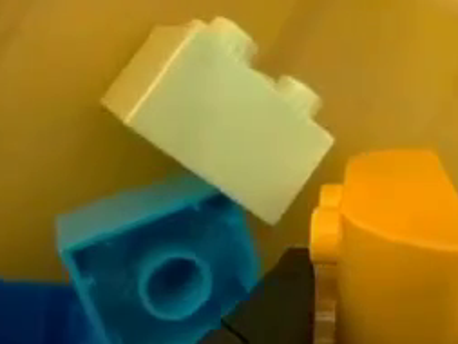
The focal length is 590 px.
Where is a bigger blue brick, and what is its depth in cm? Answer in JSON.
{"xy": [156, 250], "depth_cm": 10.0}
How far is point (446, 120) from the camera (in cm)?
15.5
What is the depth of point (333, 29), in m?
0.136
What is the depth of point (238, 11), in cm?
12.5
